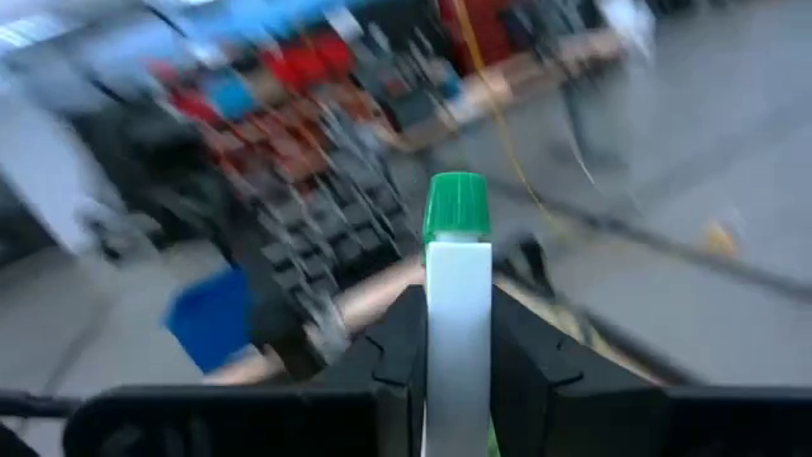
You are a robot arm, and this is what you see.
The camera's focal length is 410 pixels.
Operator: how wide would u say the green nozzle cap is
[millimetres] A rough figure will do.
Robot: 15
